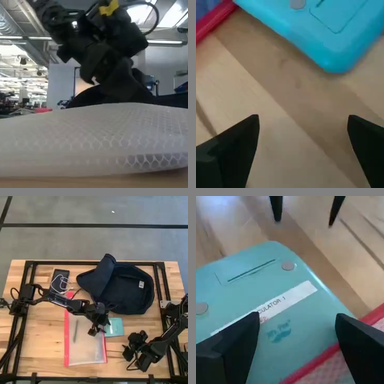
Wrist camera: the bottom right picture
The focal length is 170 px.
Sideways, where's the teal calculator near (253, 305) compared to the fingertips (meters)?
Left by 0.032 meters
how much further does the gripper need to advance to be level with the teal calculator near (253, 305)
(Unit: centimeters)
Roughly 2.0 centimeters
